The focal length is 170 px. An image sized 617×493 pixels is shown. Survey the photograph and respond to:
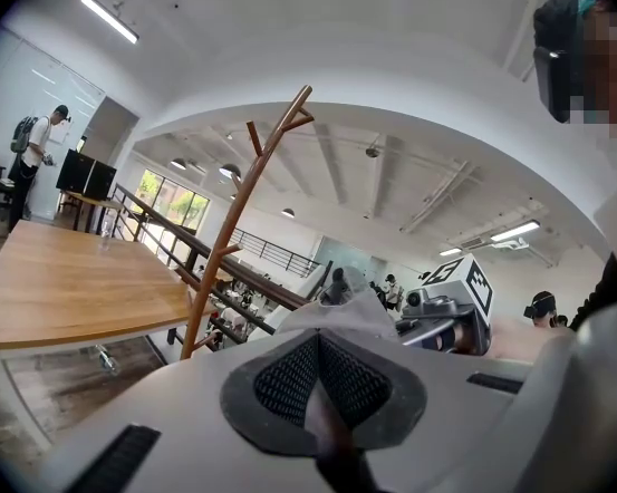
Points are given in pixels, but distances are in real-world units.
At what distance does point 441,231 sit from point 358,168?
3275 millimetres

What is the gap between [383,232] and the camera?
5507 mm

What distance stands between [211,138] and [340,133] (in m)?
3.682

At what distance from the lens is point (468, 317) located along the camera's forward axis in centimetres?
13.0

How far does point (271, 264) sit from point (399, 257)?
482.1cm

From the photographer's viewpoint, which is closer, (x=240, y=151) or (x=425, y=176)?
(x=425, y=176)

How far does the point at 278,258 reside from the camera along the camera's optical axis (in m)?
6.586

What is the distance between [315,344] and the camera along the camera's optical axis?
0.322 feet

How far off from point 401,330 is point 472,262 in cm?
12.5

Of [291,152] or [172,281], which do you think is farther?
[291,152]

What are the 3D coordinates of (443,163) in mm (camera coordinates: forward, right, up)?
(2291, 2379, 1493)

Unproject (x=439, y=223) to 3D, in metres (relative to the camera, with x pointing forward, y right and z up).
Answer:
(4.035, 3.738, 0.663)

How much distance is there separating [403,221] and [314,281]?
11.407 feet

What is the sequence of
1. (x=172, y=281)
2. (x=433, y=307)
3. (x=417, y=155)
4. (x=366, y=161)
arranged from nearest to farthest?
1. (x=433, y=307)
2. (x=172, y=281)
3. (x=417, y=155)
4. (x=366, y=161)

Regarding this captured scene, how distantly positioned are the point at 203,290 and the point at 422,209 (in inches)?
190.59

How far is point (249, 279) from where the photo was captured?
94.7 centimetres

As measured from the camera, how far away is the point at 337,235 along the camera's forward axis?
5.882m

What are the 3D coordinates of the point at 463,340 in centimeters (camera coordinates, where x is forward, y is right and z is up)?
(12.9, 17.0, -10.6)

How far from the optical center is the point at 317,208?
19.794ft

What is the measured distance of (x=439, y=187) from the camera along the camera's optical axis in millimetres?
2877

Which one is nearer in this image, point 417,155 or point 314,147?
point 417,155

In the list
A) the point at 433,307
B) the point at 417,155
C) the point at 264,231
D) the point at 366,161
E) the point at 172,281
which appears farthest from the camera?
the point at 264,231

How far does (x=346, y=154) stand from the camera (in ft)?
11.150
